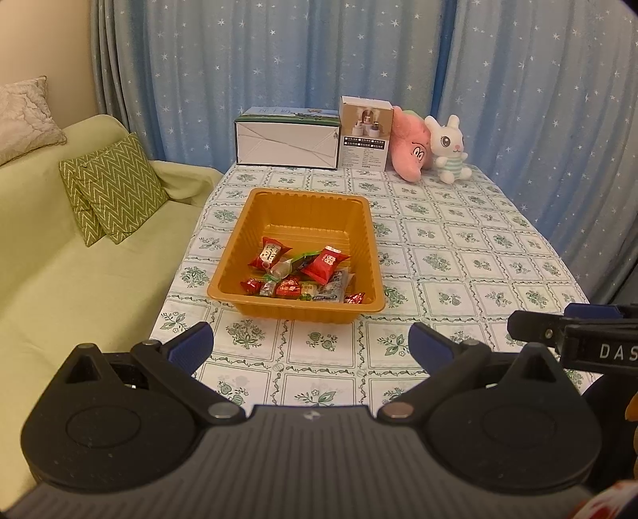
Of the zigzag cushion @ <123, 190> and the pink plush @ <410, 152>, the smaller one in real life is the pink plush.
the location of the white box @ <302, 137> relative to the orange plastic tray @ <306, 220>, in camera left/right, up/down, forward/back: 0.6 inches to the left, 9.2 inches up and 6.7 inches forward
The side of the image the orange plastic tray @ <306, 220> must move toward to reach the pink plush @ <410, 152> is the right.
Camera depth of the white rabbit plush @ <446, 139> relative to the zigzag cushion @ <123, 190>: closer.
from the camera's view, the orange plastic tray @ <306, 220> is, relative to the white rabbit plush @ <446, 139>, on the left.
